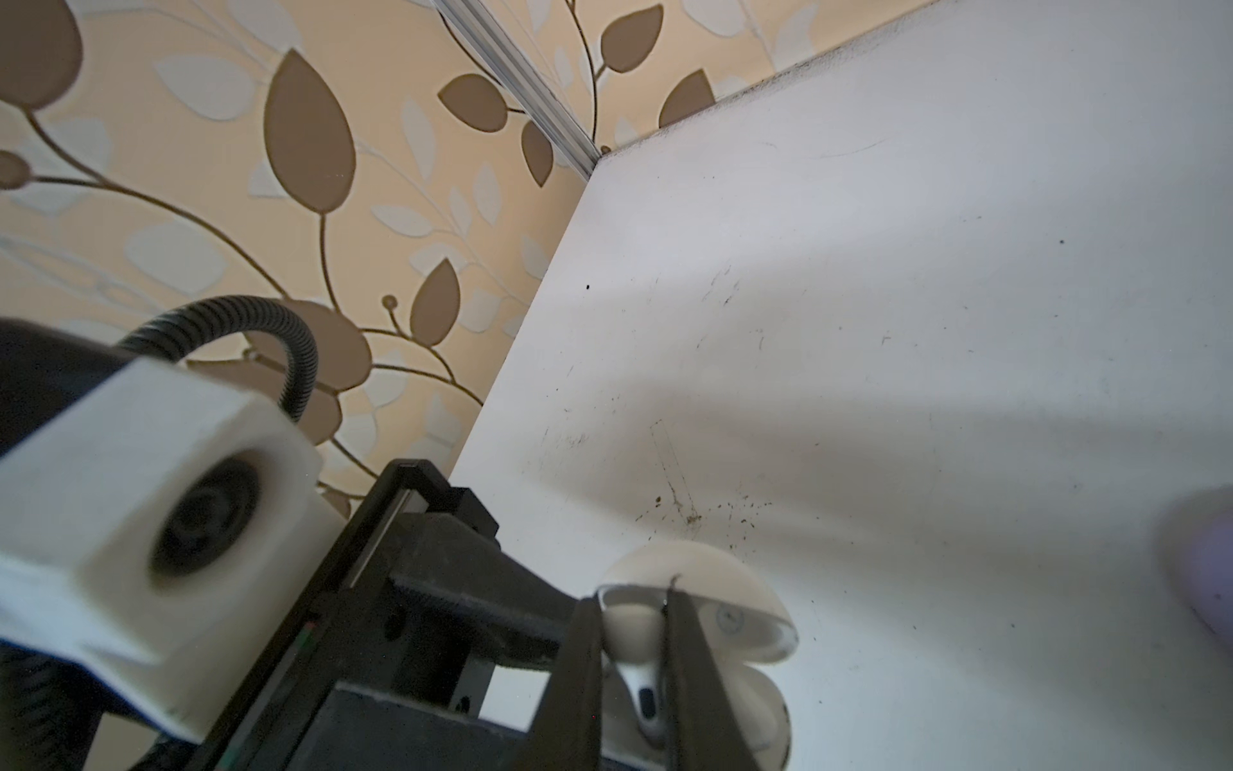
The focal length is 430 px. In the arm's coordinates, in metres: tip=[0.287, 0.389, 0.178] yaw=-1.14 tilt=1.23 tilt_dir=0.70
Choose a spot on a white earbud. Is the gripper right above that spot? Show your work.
White earbud: pixel (641, 697)
Where the gripper would land: (627, 621)
Gap right in the picture ≈ -0.001 m
Gap up in the picture ≈ -0.013 m
Picture right, in the arm's axes = (cos(yaw), sin(yaw)) = (cos(-1.14), sin(-1.14)) = (0.418, -0.909)
Picture up, in the arm's axes = (-sin(yaw), cos(yaw)) = (0.909, 0.418)
Move = gap right * picture right + gap up * picture up = -0.001 * (0.418, -0.909) + (-0.013) * (0.909, 0.418) = (-0.012, -0.005) m
Goal = tip + move = (0.287, 0.389) + (-0.012, -0.005) = (0.275, 0.384) m
Distance to move = sqrt((-0.012)^2 + (-0.005)^2) = 0.013 m
Lined up (within 0.02 m)? 0.013 < 0.02, so yes
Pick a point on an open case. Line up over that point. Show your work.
Open case: pixel (756, 708)
Where the gripper would land: (627, 621)
Gap right in the picture ≈ 0.015 m
Gap up in the picture ≈ -0.015 m
Picture right, in the arm's axes = (cos(yaw), sin(yaw)) = (cos(-1.14), sin(-1.14)) = (0.418, -0.909)
Picture up, in the arm's axes = (-sin(yaw), cos(yaw)) = (0.909, 0.418)
Move = gap right * picture right + gap up * picture up = 0.015 * (0.418, -0.909) + (-0.015) * (0.909, 0.418) = (-0.007, -0.020) m
Goal = tip + move = (0.287, 0.389) + (-0.007, -0.020) = (0.280, 0.369) m
Distance to move = sqrt((-0.007)^2 + (-0.020)^2) = 0.021 m
Lined up before moving (within 0.02 m)? 0.021 >= 0.02, so no
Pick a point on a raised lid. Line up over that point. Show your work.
Raised lid: pixel (700, 575)
Where the gripper would land: (627, 621)
Gap right in the picture ≈ 0.014 m
Gap up in the picture ≈ 0.008 m
Picture right, in the arm's axes = (cos(yaw), sin(yaw)) = (cos(-1.14), sin(-1.14)) = (0.418, -0.909)
Picture up, in the arm's axes = (-sin(yaw), cos(yaw)) = (0.909, 0.418)
Move = gap right * picture right + gap up * picture up = 0.014 * (0.418, -0.909) + 0.008 * (0.909, 0.418) = (0.013, -0.009) m
Goal = tip + move = (0.287, 0.389) + (0.013, -0.009) = (0.300, 0.380) m
Distance to move = sqrt(0.013^2 + (-0.009)^2) = 0.016 m
Lined up before moving (within 0.02 m)? 0.016 < 0.02, so yes
